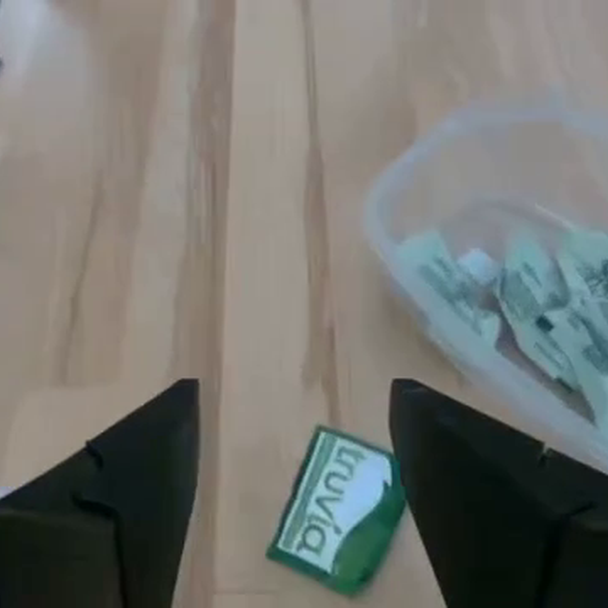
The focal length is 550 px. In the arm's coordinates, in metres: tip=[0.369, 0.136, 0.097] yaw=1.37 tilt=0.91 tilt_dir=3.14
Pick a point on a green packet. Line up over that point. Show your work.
Green packet: at (345, 505)
Where the gripper would land: (337, 497)
Gap right in the picture ≈ 0.002 m
Gap up in the picture ≈ -0.003 m
Picture right, in the arm's axes = (cos(yaw), sin(yaw)) = (cos(1.37), sin(1.37)) = (0.199, 0.980)
Picture up, in the arm's axes = (-sin(yaw), cos(yaw)) = (-0.980, 0.199)
Move = gap right × picture right + gap up × picture up = 0.002 × (0.199, 0.980) + (-0.003) × (-0.980, 0.199) = (0.003, 0.001) m
Goal = tip + move = (0.369, 0.136) + (0.003, 0.001) = (0.372, 0.137) m
Distance to move = √(0.003² + 0.001²) = 0.003 m
Lined up before the move (within 0.02 m)? 0.003 < 0.02, so yes
